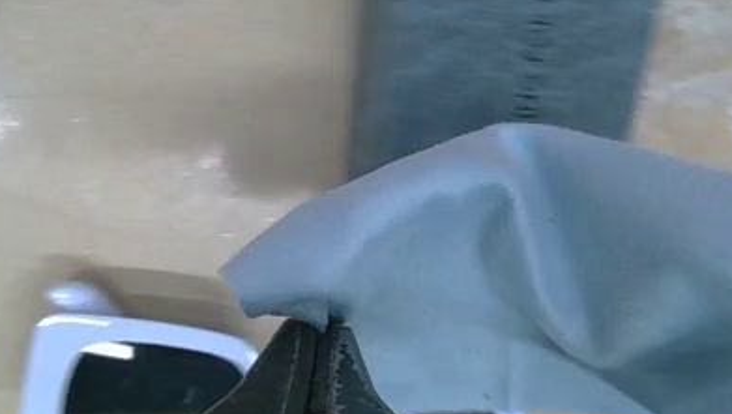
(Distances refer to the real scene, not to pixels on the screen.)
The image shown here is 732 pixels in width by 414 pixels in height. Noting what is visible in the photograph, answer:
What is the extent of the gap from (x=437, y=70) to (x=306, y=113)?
0.152 feet

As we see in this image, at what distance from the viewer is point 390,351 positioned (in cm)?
14.8

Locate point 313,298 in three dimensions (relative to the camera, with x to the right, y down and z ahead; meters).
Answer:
(-0.008, 0.015, 0.130)

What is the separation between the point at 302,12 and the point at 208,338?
0.289 feet

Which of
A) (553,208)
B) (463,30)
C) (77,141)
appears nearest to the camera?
(553,208)

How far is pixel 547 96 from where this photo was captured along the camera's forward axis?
0.191 meters

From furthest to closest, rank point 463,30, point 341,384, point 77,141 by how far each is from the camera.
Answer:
point 77,141 > point 463,30 > point 341,384

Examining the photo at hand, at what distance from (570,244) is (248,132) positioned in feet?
0.346

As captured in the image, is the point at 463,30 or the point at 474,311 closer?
the point at 474,311

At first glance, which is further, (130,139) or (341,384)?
(130,139)

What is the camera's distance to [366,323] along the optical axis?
14.0 centimetres

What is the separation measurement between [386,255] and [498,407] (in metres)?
0.048

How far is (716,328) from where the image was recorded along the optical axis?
0.369 ft

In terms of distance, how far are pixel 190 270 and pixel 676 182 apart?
0.143m

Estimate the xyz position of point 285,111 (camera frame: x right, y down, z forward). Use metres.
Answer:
(-0.021, -0.025, 0.214)

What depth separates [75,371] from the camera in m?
0.206

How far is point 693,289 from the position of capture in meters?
0.113

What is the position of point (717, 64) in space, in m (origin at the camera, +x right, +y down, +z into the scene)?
(0.104, -0.042, 0.238)

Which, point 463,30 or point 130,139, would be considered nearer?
point 463,30

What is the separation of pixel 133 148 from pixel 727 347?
0.151 m

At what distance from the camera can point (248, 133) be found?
21.4cm

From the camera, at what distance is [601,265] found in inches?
5.16

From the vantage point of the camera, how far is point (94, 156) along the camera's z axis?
20.7 cm
